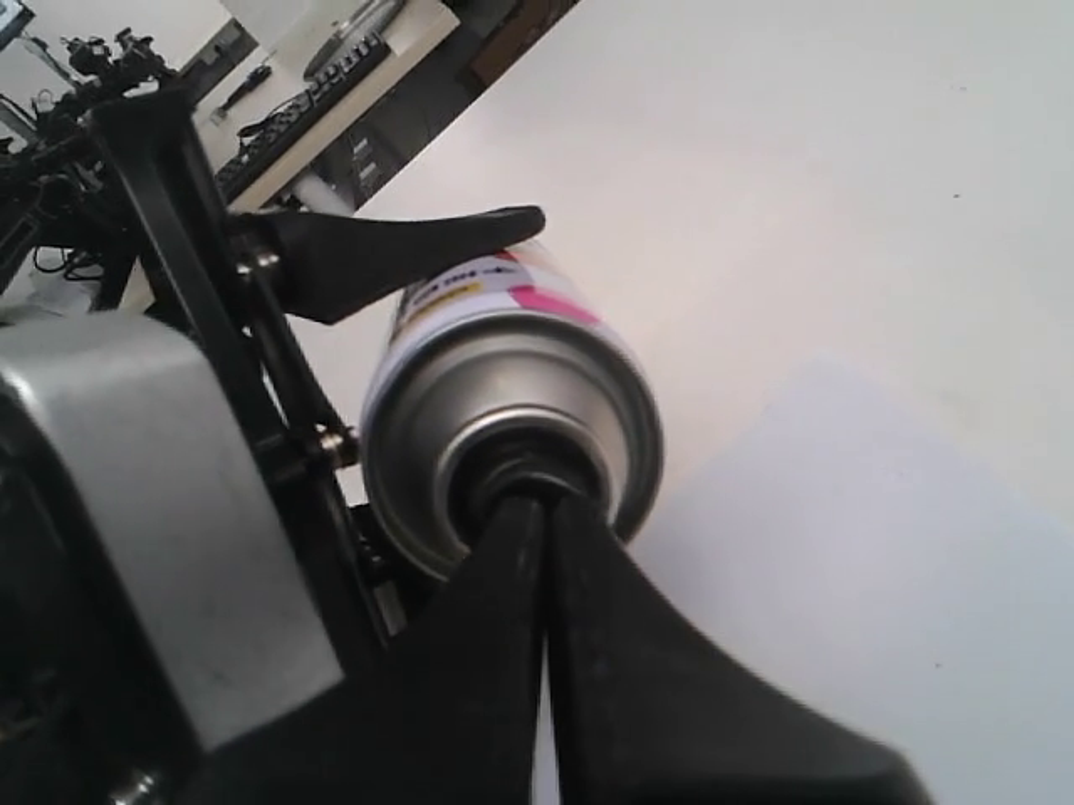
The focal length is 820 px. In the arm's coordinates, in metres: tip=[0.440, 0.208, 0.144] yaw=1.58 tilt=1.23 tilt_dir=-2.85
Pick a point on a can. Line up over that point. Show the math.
Can: pixel (505, 389)
Going straight down, the gripper lands: below the image
Offset right in the image ≈ -0.004 m
Offset up in the image ≈ 0.039 m
Image right, in the arm's axes = (cos(yaw), sin(yaw)) = (cos(1.58), sin(1.58)) = (-0.009, 1.000)
Image up, in the arm's axes = (-sin(yaw), cos(yaw)) = (-1.000, -0.009)
Move = offset right · image right + offset up · image up = -0.004 · (-0.009, 1.000) + 0.039 · (-1.000, -0.009) = (-0.039, -0.004) m
New position = tip + move = (0.440, 0.208) + (-0.039, -0.004) = (0.401, 0.204) m
Length of the move = √((-0.039)² + (-0.004)²) = 0.039 m
Lined up before the move (within 0.02 m)? 0.039 ≥ 0.02, so no
